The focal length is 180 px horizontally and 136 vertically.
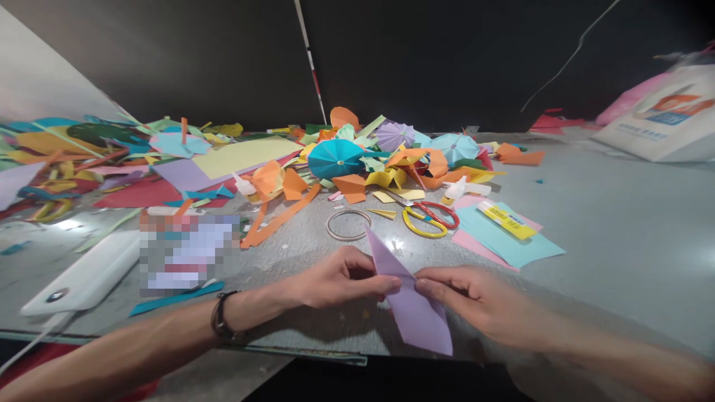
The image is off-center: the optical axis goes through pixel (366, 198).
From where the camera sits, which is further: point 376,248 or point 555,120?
point 555,120

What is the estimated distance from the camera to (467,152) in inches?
19.44

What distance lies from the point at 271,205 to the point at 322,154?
0.626 ft

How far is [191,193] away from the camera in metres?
0.411

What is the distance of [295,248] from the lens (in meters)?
0.311

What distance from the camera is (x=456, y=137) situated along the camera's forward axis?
50.0cm

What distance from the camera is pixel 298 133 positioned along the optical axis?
684mm

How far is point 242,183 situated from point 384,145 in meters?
0.369

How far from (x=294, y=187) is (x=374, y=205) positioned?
186 mm

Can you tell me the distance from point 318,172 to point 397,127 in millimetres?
291

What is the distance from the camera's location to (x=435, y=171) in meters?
0.407

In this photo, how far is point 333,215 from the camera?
370 mm

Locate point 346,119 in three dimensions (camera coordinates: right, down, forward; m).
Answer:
(-0.070, -0.370, 0.638)

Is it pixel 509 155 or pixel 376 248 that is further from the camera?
pixel 509 155

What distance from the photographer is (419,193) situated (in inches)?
16.41

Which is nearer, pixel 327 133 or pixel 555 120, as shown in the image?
pixel 327 133

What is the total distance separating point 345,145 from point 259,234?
0.304m

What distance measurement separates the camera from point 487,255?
0.297 metres

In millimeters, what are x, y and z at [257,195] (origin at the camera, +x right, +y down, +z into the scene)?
(-231, -8, 382)

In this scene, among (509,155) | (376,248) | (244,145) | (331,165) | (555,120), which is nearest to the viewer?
(376,248)

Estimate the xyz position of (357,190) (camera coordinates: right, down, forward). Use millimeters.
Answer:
(-21, -24, 417)

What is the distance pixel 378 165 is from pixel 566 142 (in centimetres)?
75.4

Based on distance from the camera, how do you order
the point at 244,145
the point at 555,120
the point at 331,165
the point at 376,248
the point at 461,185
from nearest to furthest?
the point at 376,248
the point at 461,185
the point at 331,165
the point at 244,145
the point at 555,120
